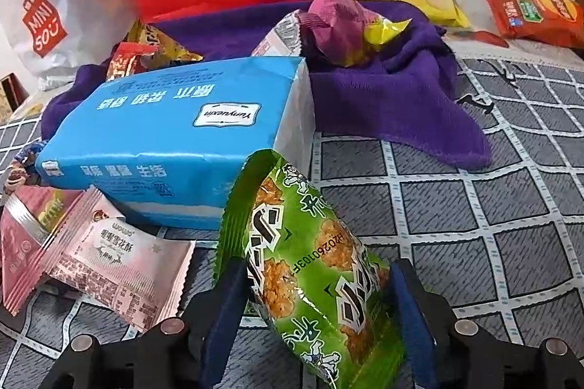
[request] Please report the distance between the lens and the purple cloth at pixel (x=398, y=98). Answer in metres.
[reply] 0.178
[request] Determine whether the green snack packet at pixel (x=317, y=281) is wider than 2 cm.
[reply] Yep.
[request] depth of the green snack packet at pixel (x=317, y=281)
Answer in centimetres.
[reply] 9.4
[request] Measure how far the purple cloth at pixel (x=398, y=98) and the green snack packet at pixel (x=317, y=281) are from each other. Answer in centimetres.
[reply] 12.5
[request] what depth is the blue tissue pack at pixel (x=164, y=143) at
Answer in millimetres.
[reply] 122
